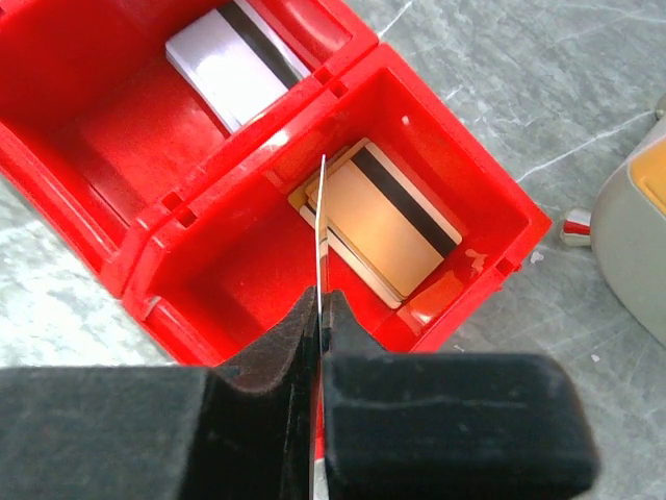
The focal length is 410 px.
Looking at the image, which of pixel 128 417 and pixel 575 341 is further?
pixel 575 341

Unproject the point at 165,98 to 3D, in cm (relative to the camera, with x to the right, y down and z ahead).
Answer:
(-10.9, -9.2, 25.2)

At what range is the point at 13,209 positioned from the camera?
0.237 meters

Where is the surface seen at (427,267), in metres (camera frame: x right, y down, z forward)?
(0.054, 0.012, 0.254)

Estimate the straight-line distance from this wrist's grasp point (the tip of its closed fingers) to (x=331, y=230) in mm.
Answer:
107

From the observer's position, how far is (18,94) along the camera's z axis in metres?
0.200

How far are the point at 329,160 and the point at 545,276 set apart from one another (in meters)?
0.163

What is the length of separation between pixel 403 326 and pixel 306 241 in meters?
0.078

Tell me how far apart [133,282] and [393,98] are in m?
0.155

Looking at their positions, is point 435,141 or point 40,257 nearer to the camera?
point 435,141

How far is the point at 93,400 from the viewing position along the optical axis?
0.032 metres

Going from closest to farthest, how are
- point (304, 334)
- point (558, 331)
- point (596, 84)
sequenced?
point (304, 334)
point (558, 331)
point (596, 84)

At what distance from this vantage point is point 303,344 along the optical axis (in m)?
0.094

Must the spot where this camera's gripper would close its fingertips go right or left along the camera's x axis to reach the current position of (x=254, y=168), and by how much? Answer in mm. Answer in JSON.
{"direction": "left", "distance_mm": 34}

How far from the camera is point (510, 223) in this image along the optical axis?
0.205m

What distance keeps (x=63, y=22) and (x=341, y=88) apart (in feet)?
0.440

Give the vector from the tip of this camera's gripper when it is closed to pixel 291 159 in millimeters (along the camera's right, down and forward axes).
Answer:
(-21, -59, 49)

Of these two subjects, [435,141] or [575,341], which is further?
[575,341]

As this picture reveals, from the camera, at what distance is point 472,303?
0.183m

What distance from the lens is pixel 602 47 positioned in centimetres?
30.3

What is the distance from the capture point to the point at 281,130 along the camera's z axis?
0.597ft

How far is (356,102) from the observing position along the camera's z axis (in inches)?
7.87

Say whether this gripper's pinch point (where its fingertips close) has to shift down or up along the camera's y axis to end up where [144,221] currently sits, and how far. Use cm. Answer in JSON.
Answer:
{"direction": "up", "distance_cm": 2.8}

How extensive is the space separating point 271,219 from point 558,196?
19.7 cm

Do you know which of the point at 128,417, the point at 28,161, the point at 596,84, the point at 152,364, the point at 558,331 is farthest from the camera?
the point at 596,84

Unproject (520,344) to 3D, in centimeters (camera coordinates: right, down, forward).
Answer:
(11.7, 6.3, 26.4)

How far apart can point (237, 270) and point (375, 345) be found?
0.169 meters
